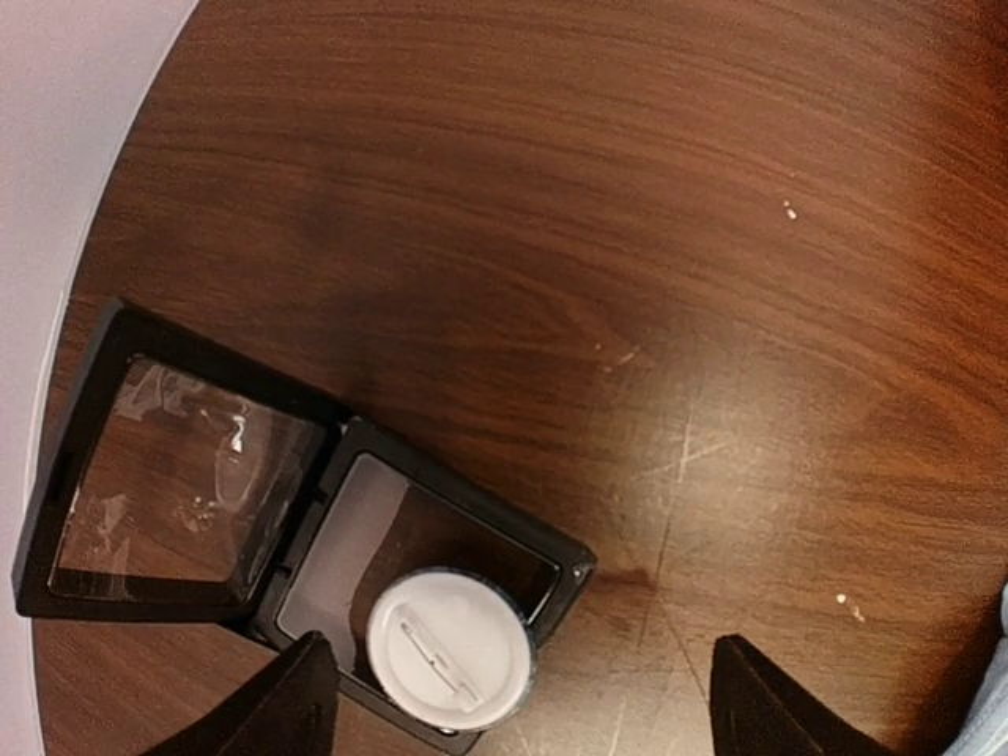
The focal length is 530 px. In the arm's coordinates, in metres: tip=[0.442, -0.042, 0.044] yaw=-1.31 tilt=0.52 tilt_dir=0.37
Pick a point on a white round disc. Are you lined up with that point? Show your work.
White round disc: pixel (451, 649)
Where the gripper would land: (529, 633)
Error right in the picture ≈ -0.018 m
Error up in the picture ≈ -0.006 m
Picture right, in the arm's axes = (cos(yaw), sin(yaw)) = (cos(-1.31), sin(-1.31)) = (0.258, -0.966)
Picture up, in the arm's axes = (-sin(yaw), cos(yaw)) = (0.966, 0.258)
Move = error right × picture right + error up × picture up = -0.018 × (0.258, -0.966) + (-0.006) × (0.966, 0.258) = (-0.010, 0.016) m
Goal = tip + move = (0.442, -0.042) + (-0.010, 0.016) = (0.432, -0.026) m
Distance to move = √((-0.010)² + 0.016²) = 0.019 m
Lined up (within 0.02 m)? 0.019 < 0.02, so yes
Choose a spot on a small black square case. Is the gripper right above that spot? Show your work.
Small black square case: pixel (315, 544)
Where the gripper would land: (529, 633)
Error right in the picture ≈ -0.054 m
Error up in the picture ≈ 0.018 m
Picture right, in the arm's axes = (cos(yaw), sin(yaw)) = (cos(-1.31), sin(-1.31)) = (0.258, -0.966)
Picture up, in the arm's axes = (-sin(yaw), cos(yaw)) = (0.966, 0.258)
Move = error right × picture right + error up × picture up = -0.054 × (0.258, -0.966) + 0.018 × (0.966, 0.258) = (0.003, 0.057) m
Goal = tip + move = (0.442, -0.042) + (0.003, 0.057) = (0.445, 0.015) m
Distance to move = √(0.003² + 0.057²) = 0.057 m
Lined up (within 0.02 m)? 0.057 ≥ 0.02, so no
